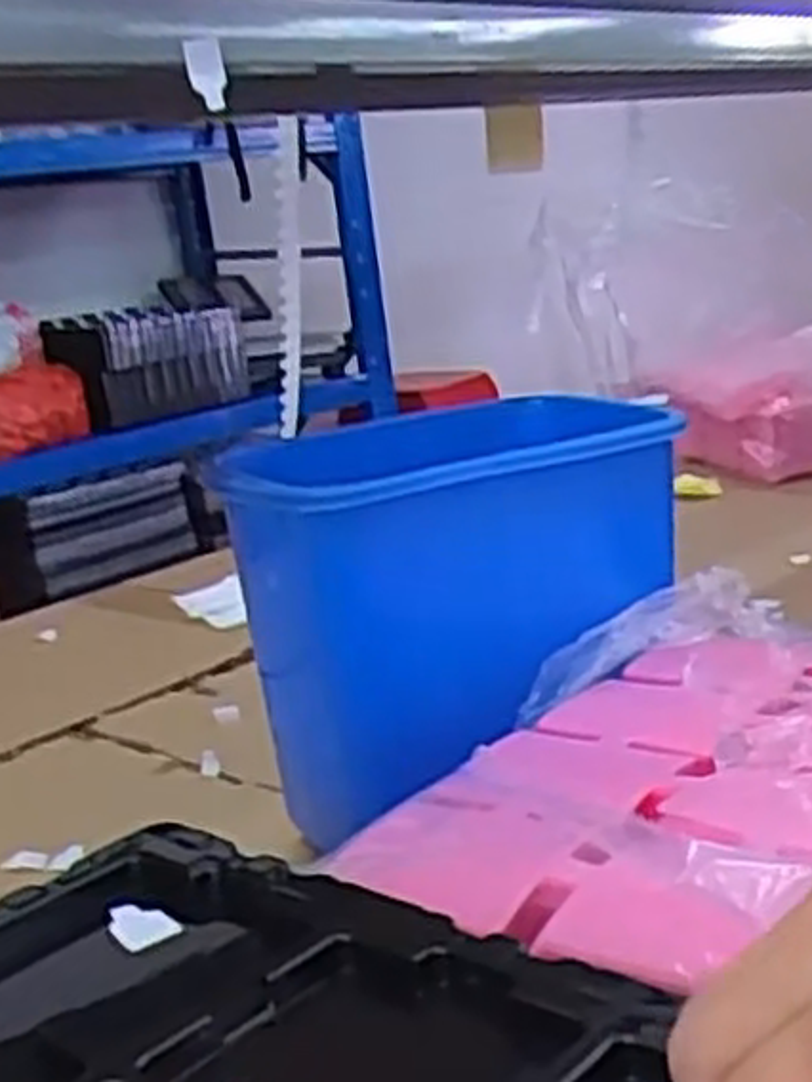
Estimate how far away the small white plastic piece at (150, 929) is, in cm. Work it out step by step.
Edges: (107, 928), (184, 928)
True span ≈ 2.6 cm
Span in pixels = 184 - 107 = 77 px
Focal length ≈ 1390 px
Distance = focal length · true span / span in pixels = 1390 · 2.6 / 77 = 46.9 cm
